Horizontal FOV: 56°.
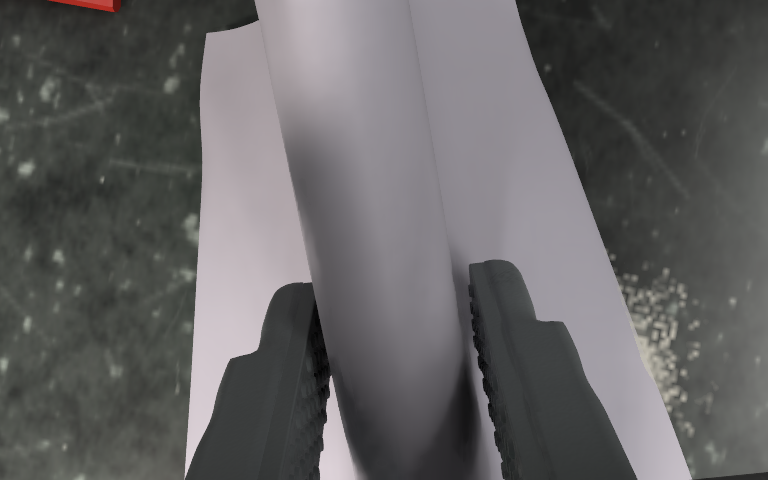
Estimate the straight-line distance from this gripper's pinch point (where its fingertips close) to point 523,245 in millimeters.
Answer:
42

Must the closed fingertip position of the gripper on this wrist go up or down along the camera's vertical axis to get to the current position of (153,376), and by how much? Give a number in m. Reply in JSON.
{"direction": "down", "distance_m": 0.022}

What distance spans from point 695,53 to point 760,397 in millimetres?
93

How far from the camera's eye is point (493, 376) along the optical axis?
0.119 m

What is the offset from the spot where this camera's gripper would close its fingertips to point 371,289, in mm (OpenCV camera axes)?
(-5, -8, -45)

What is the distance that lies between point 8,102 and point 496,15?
0.454 feet

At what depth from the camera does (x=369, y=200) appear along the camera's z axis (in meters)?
0.116

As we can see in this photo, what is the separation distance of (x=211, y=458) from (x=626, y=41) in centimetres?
15.5

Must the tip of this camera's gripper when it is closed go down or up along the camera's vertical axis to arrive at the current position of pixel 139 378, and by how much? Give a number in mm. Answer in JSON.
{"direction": "down", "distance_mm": 22}

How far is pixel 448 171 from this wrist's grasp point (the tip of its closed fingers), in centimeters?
3.6

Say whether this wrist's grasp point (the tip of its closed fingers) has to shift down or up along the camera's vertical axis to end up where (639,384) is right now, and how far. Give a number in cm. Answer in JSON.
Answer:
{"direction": "down", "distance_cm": 2.2}

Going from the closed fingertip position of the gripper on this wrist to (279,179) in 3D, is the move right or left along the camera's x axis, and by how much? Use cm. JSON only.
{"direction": "left", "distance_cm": 3.0}

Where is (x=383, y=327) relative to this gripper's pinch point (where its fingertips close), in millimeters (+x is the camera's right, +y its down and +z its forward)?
(-3, -2, -45)

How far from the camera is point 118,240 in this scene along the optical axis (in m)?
0.203

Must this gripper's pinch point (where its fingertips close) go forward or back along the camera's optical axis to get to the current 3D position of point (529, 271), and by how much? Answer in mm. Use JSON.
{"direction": "forward", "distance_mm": 22}

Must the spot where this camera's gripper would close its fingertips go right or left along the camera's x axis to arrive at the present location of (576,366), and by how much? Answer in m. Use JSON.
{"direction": "right", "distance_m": 0.027}

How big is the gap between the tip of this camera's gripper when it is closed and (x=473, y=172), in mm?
42

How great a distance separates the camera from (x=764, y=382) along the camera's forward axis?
0.192 meters

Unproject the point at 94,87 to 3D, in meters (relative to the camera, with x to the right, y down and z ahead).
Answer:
(-0.081, -0.043, 0.205)

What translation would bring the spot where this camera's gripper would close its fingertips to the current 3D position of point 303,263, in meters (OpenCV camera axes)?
(-0.023, -0.010, 0.015)
